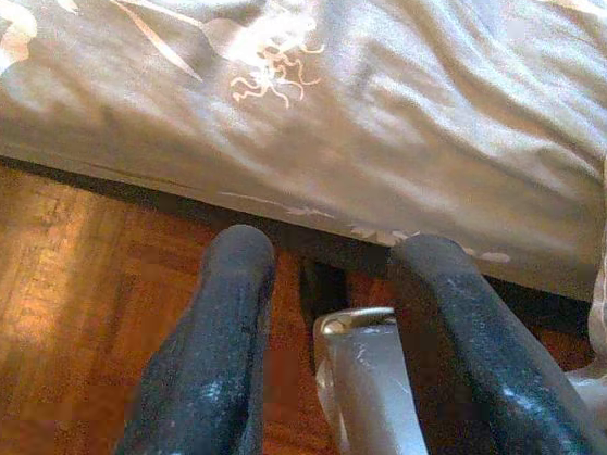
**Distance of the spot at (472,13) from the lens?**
9.7 inches

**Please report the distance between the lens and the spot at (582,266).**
10.8 inches

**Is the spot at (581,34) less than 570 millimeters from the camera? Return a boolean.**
true

